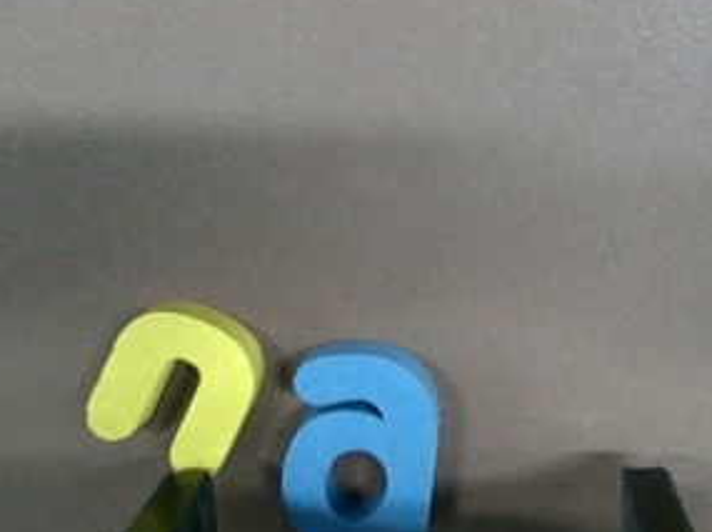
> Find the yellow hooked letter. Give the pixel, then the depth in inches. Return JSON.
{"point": [221, 385], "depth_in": 6.2}
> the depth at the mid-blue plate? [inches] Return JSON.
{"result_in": null}
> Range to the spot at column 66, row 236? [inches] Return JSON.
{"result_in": 6.5}
